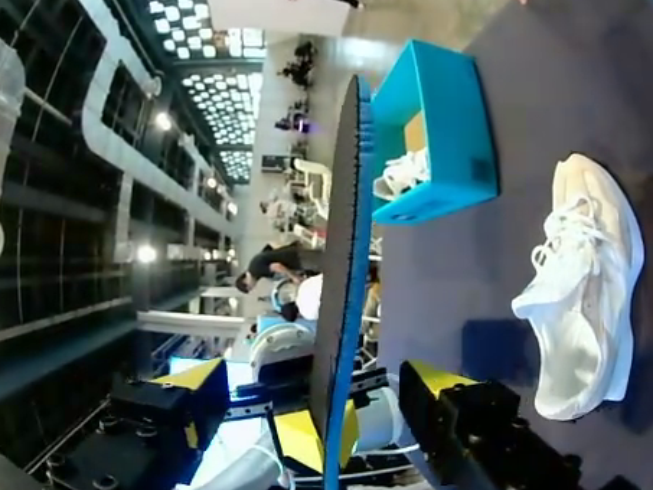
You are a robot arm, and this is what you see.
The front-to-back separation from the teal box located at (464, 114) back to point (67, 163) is 11 ft.
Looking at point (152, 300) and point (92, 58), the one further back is point (152, 300).
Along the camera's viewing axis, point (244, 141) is 24 ft out.
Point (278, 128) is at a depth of 23 ft.
